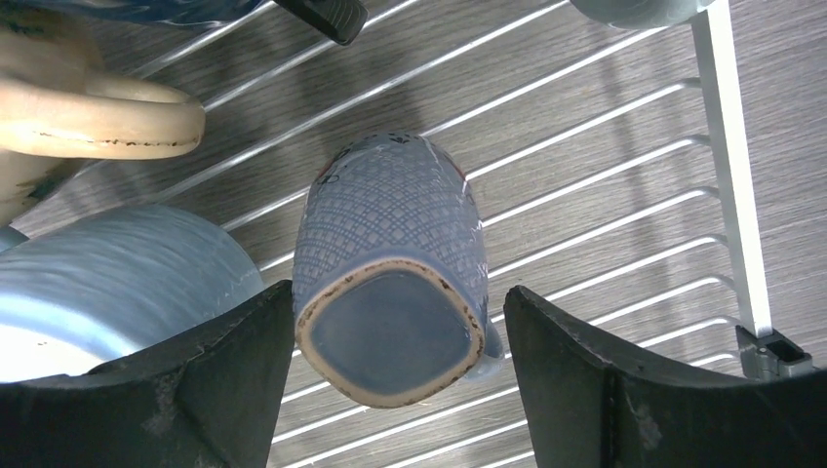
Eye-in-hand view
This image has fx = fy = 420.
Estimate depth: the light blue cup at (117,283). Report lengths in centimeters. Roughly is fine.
12 cm.
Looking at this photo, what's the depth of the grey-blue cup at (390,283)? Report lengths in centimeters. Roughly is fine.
10 cm.
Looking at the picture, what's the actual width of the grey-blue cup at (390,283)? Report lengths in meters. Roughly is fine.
0.06 m.
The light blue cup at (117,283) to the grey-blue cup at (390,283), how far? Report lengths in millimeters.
77 mm.
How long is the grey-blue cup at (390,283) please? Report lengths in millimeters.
84 mm.
